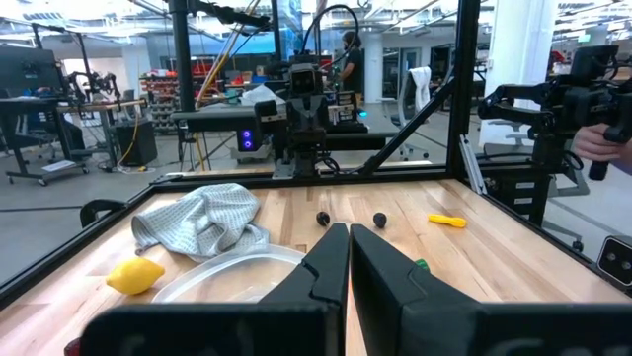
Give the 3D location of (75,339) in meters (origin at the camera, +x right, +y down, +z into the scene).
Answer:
(-0.245, 0.159, 0.318)

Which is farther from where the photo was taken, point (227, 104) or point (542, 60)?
point (542, 60)

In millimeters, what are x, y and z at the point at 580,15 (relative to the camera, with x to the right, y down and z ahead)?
(3321, -2105, 4023)

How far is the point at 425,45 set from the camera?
14.663ft

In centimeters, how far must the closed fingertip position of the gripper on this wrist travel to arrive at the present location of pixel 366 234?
1.6

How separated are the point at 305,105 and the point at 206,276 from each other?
336mm

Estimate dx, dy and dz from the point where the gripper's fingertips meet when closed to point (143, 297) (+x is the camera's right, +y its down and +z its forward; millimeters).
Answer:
(-231, 127, 290)

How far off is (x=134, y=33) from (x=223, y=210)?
504.7cm

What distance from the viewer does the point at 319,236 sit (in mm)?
541

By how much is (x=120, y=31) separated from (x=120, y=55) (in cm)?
33.2

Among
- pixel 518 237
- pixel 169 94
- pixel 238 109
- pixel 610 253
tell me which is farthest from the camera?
pixel 169 94

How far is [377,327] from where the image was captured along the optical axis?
71mm

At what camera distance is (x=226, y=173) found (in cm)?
85.1

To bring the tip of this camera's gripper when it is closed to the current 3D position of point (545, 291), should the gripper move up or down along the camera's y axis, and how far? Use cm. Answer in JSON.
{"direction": "down", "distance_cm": 11.4}

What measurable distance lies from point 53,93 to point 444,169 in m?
4.348

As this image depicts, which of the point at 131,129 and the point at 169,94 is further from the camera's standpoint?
the point at 169,94

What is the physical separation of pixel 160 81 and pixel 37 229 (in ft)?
9.106

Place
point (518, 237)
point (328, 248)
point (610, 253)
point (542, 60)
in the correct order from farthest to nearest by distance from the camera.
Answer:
point (542, 60)
point (518, 237)
point (610, 253)
point (328, 248)

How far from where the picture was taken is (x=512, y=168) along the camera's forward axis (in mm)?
779

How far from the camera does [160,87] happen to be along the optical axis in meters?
4.502

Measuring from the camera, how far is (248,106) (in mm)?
1192

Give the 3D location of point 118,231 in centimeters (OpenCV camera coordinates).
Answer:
(-36.4, 9.2, 57.8)

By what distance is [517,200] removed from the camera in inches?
31.66

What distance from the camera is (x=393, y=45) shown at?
175.42 inches

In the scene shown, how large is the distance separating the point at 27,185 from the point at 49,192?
18.95 inches

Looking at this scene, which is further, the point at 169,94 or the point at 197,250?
the point at 169,94

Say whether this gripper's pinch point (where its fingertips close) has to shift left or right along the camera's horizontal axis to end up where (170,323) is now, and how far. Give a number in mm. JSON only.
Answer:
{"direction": "left", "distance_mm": 27}
